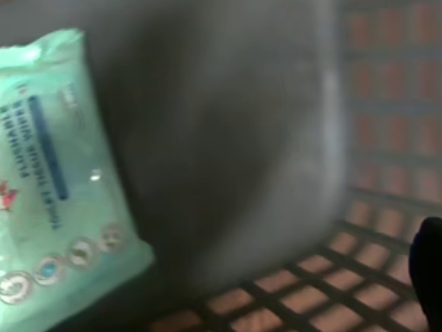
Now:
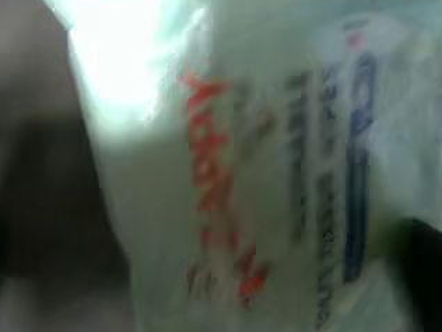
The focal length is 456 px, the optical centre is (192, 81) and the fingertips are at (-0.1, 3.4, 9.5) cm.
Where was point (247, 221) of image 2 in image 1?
out of view
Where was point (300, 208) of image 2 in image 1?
[21, 161]
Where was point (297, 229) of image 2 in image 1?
[22, 171]
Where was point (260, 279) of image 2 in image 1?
[12, 197]
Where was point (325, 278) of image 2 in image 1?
[46, 196]
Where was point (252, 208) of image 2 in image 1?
out of view
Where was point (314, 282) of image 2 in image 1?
[41, 197]
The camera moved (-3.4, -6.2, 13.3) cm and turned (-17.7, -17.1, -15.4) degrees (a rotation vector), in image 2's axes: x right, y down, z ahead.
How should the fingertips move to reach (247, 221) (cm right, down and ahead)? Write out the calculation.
Match in image 1: out of view, so can't triangulate
Depth by eye ≈ 7.7 cm
Right of the camera = (x − centre x) × depth ÷ focal length = (247 − 192) × 7.7 ÷ 456 = 0.9 cm
Down from the camera = (y − centre y) × depth ÷ focal length = (221 − 81) × 7.7 ÷ 456 = 2.4 cm
Offset = (right, down, depth) − fingertips = (0.9, 2.4, 7.7) − (-0.1, 3.4, 9.5) = (1.0, -1.0, -1.8) cm
Between the fingers? maybe
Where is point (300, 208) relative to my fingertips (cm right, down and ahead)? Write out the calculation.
Match in image 1: (21, 161)
Lens distortion: small
Without the rotation = (21, 161) rotated by (17.7, 17.1, 15.4) degrees = (168, -9)
Parallax in y = -9 − 208 = -217 px
Pixels from centre = -9 − 81 = -90 px
Depth = (focal length × move down − pixels from centre × move ahead) ÷ parallax = (456 × (-6.2) − (-90) × 13.3) ÷ (-217) = (-2827.2 − (-1197)) ÷ (-217) = -1630.2 ÷ (-217) = 7.5 cm
Right of the camera = (x − centre x) × depth ÷ focal length = (300 − 192) × 7.5 ÷ 456 = 1.8 cm
Down from the camera = (y − centre y) × depth ÷ focal length = (208 − 81) × 7.5 ÷ 456 = 2.1 cm
Offset = (right, down, depth) − fingertips = (1.8, 2.1, 7.5) − (-0.1, 3.4, 9.5) = (1.9, -1.3, -2.0) cm
Between the fingers? no
